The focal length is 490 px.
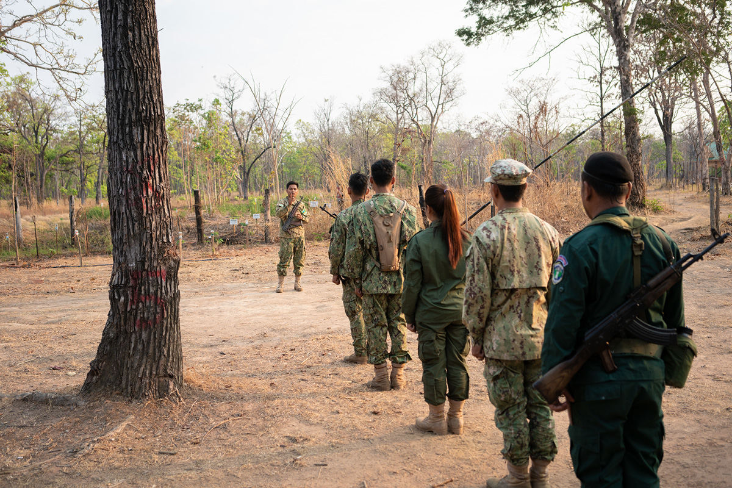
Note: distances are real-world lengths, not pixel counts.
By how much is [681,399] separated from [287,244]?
21.8ft

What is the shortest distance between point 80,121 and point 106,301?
97.4ft

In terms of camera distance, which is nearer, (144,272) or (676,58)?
(144,272)

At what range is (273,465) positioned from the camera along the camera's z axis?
304cm

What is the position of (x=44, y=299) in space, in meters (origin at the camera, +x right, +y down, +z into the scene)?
(-5.84, 1.00, 8.92)

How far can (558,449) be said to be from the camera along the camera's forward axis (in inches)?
125

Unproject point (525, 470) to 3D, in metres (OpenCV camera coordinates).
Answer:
(0.84, 1.19, 2.59)

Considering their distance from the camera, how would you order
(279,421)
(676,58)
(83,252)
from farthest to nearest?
1. (83,252)
2. (676,58)
3. (279,421)

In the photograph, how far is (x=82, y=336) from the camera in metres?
6.24

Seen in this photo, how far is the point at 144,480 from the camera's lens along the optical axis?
113 inches

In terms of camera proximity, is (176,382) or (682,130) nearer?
(176,382)

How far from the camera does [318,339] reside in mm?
6023

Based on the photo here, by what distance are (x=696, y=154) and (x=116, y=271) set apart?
130ft

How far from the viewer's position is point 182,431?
347 centimetres

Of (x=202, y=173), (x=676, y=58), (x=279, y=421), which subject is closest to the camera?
(x=279, y=421)

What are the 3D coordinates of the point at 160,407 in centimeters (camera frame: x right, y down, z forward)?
(-155, 123, 371)

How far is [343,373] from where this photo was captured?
477 cm

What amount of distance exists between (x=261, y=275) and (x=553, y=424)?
360 inches

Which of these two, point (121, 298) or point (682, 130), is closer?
point (121, 298)

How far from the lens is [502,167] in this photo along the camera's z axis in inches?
104

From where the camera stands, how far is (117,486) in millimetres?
2805

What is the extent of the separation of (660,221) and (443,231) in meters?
15.0

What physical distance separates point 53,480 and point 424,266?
256cm
